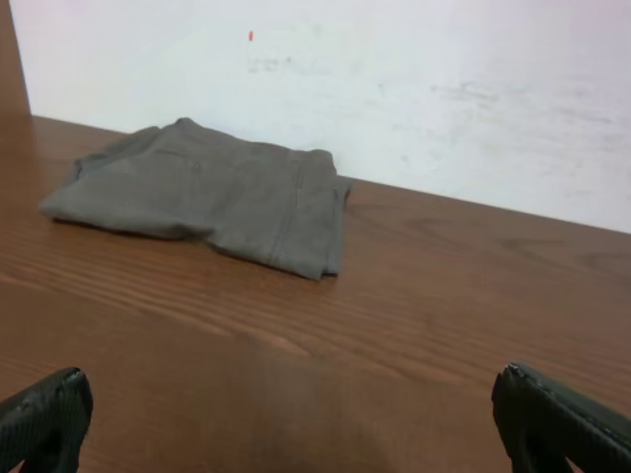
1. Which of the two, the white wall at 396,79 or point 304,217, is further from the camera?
The white wall at 396,79 is farther.
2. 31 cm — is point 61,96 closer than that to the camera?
no
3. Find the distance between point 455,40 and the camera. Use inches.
Somewhere near 19.9 in.
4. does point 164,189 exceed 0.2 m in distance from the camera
yes
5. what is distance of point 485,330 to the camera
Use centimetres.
The camera is 37.7 cm from point 485,330.
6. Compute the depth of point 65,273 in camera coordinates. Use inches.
Point 65,273 sits about 14.0 in away.
